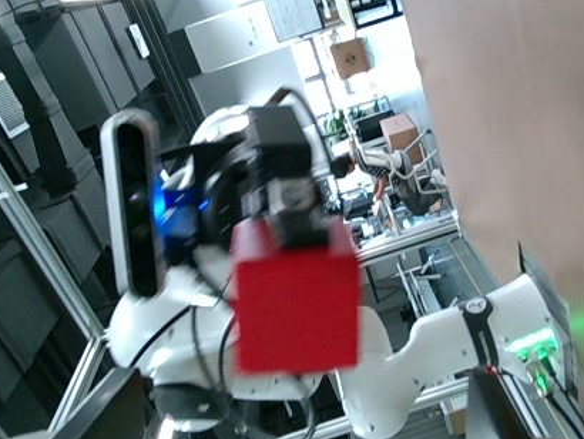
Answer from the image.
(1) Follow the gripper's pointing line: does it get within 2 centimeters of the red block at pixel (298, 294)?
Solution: yep
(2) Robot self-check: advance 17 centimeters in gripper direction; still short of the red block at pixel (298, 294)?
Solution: nope
